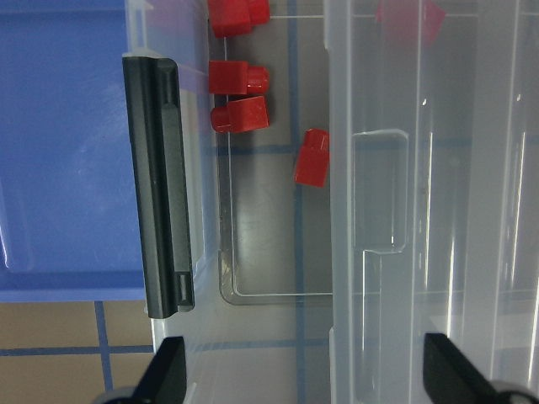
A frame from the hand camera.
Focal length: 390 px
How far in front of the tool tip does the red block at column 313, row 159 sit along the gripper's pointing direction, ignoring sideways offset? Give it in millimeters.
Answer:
238 millimeters forward.
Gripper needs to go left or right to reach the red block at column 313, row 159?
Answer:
My answer: right.
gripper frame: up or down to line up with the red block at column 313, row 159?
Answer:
The gripper should go up.
